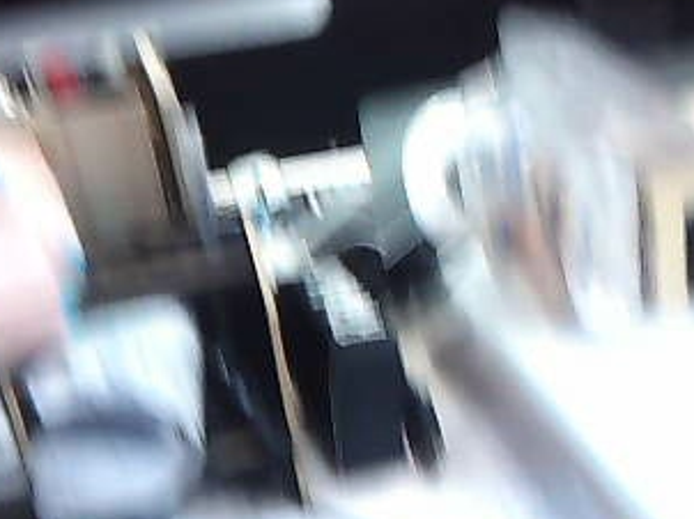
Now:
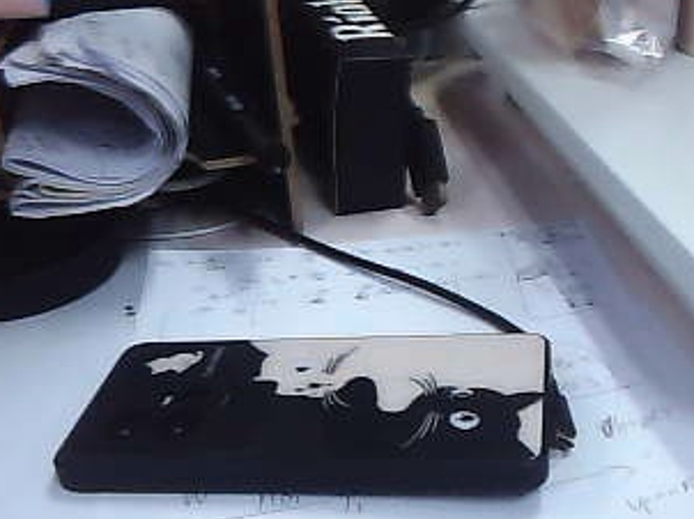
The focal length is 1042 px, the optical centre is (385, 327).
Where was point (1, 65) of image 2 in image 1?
[29, 388]
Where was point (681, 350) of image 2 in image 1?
out of view
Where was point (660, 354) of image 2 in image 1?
out of view
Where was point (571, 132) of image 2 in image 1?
[553, 402]
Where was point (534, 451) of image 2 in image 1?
out of view
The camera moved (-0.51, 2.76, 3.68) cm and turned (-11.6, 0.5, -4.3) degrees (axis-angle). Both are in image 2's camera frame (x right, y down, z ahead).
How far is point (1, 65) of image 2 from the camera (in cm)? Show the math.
In image 1: (29, 388)
Lens distortion: small
Without the rotation = (29, 388) rotated by (11.6, -0.5, 4.3) degrees = (19, 148)
Shift in y = 148 - 65 = 83 px
Pixels from centre = 148 - 327 = -179 px
Depth = (focal length * move down - pixels from centre * move ahead) / shift = (1042 * 2.76 - (-179) * 3.68) / 83 = (2875.92 - (-658.72)) / 83 = 3534.64 / 83 = 42.6 cm
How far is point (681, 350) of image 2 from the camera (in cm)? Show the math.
In image 1: out of view, so can't triangulate
Depth: about 40.9 cm
